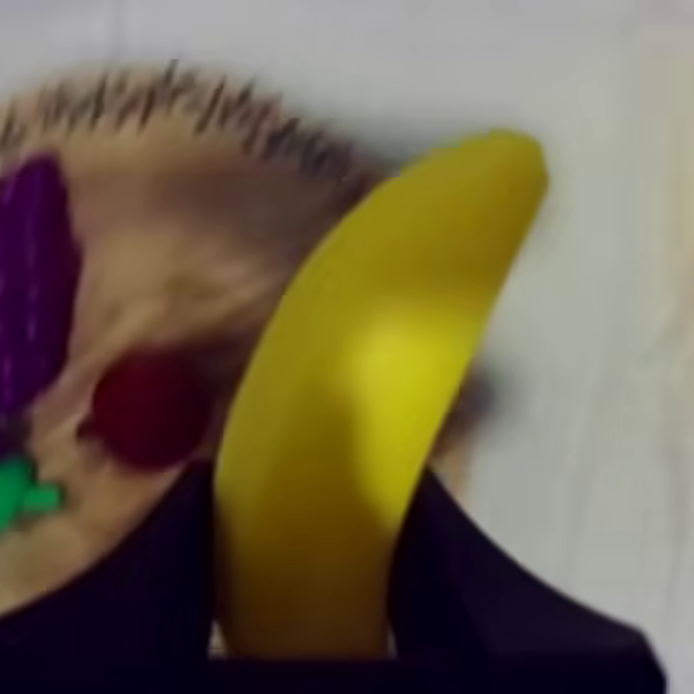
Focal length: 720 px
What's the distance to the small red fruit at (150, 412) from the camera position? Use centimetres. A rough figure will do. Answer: The camera is 26cm from the small red fruit at (150, 412).
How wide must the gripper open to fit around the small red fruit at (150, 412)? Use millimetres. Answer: About 46mm.
